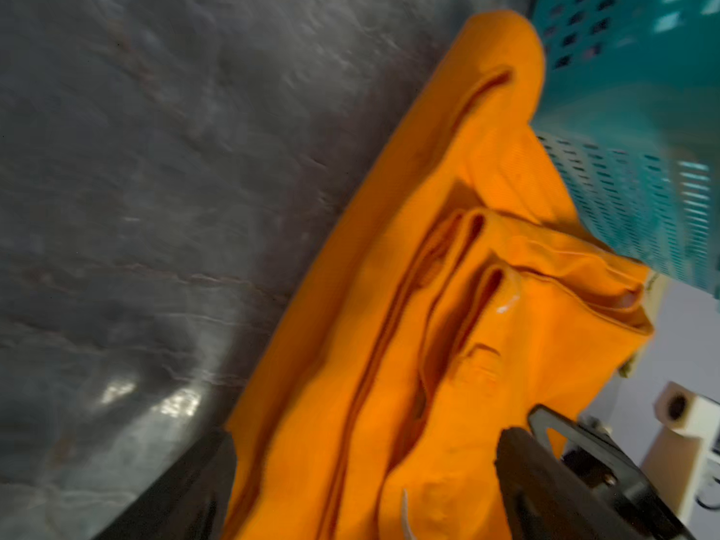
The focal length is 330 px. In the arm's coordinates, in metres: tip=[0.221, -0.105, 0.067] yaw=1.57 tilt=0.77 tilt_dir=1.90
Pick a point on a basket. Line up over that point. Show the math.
Basket: pixel (646, 181)
Spot straight below the gripper: (313, 406)
Offset right in the picture: about 0.172 m
Offset up in the picture: about 0.068 m
Picture right, in the arm's axes = (cos(yaw), sin(yaw)) = (cos(1.57), sin(1.57)) = (0.001, 1.000)
Picture up, in the arm's axes = (-sin(yaw), cos(yaw)) = (-1.000, 0.001)
Move = offset right * picture right + offset up * picture up = 0.172 * (0.001, 1.000) + 0.068 * (-1.000, 0.001) = (-0.068, 0.172) m
Target = tip + move = (0.221, -0.105) + (-0.068, 0.172) = (0.153, 0.067) m
Length of the move = sqrt((-0.068)^2 + 0.172^2) = 0.185 m
Lined up already (within 0.02 m)? 0.185 >= 0.02, so no
